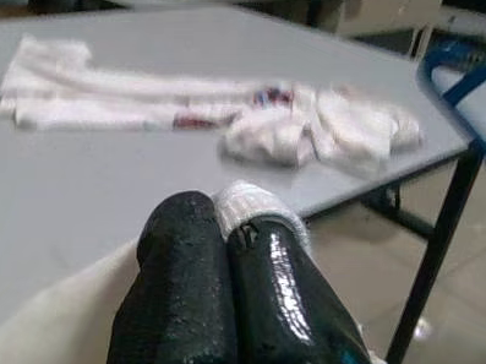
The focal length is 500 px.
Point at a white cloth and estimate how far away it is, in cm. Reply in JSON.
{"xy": [278, 120], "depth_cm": 46.6}
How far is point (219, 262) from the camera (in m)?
0.071
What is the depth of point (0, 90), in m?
0.537
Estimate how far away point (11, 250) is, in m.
0.323
